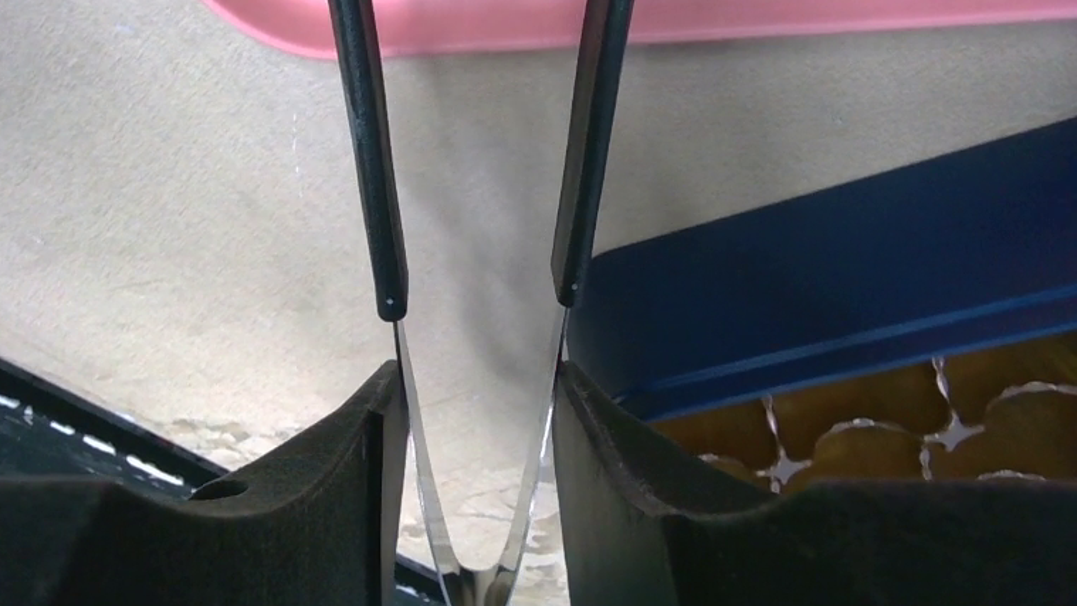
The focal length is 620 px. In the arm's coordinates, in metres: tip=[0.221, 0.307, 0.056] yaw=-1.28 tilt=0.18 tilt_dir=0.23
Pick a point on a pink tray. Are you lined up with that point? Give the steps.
Pink tray: at (456, 3)
Going straight down, the gripper lands at: (480, 256)
Gap right in the picture ≈ -0.004 m
Gap up in the picture ≈ 0.072 m
Picture right, in the arm's axes = (cos(yaw), sin(yaw)) = (cos(-1.28), sin(-1.28)) = (0.287, -0.958)
Picture up, in the arm's axes = (-sin(yaw), cos(yaw)) = (0.958, 0.287)
Move = gap right × picture right + gap up × picture up = -0.004 × (0.287, -0.958) + 0.072 × (0.958, 0.287) = (0.068, 0.024) m
Goal = tip + move = (0.221, 0.307) + (0.068, 0.024) = (0.289, 0.331) m
Distance to move = √(0.068² + 0.024²) = 0.072 m
Lined up (within 0.02 m)? 0.072 ≥ 0.02, so no
